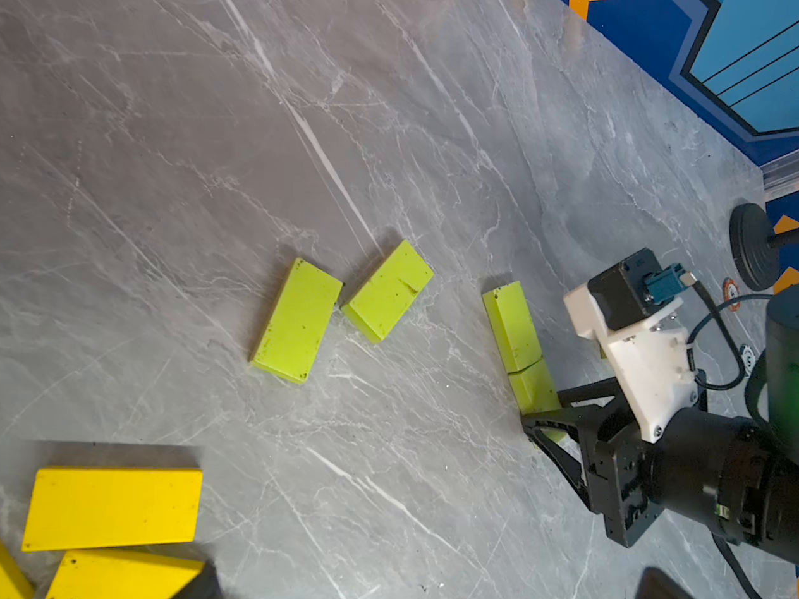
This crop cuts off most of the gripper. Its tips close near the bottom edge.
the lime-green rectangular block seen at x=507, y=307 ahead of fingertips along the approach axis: 9.2 inches
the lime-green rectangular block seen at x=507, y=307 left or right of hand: right
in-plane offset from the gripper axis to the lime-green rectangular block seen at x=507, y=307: 2.2 inches to the right, then 1.0 inches down
